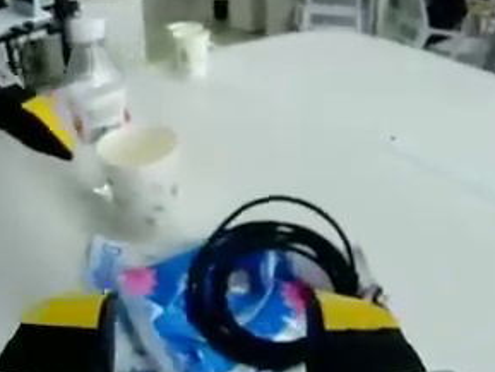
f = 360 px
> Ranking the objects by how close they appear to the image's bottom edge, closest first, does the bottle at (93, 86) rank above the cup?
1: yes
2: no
2
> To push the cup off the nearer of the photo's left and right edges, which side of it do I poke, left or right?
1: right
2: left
1
